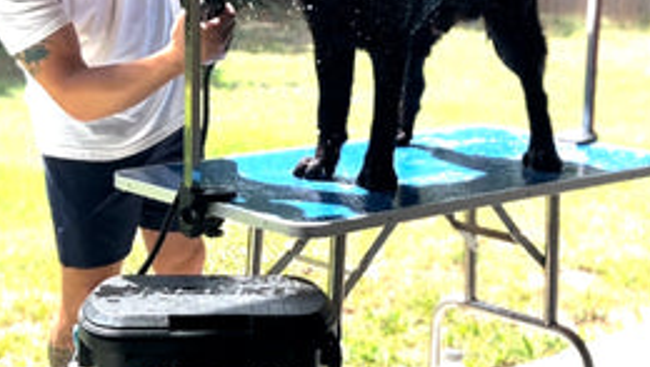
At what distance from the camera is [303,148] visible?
7.69 ft

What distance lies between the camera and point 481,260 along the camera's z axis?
509cm

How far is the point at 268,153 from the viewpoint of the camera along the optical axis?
234 centimetres

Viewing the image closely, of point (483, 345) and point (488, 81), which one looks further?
point (483, 345)

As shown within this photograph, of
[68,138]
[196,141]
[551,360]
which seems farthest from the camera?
[551,360]

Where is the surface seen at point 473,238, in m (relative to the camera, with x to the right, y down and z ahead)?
(0.34, 0.12, 2.75)

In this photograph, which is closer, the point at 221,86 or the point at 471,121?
the point at 221,86

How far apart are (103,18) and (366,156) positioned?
578 millimetres

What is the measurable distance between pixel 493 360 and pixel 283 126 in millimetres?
1591

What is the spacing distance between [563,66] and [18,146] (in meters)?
6.02

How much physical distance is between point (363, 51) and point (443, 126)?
2.16 feet

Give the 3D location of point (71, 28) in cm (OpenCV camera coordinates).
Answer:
(-46, -28, 215)

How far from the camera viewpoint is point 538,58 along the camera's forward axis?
7.96ft

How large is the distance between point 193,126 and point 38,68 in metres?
0.37

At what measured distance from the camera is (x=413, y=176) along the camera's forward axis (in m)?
2.26

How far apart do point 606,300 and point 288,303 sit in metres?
2.89

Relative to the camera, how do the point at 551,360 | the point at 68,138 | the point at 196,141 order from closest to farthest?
the point at 196,141 < the point at 68,138 < the point at 551,360

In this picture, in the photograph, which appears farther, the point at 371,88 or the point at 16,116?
the point at 16,116

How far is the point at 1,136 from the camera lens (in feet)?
27.3

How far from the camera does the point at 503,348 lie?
3745 millimetres

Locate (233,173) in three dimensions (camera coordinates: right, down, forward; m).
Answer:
(-0.17, -0.02, 2.17)

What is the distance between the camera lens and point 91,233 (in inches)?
93.2

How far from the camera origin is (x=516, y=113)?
2522mm
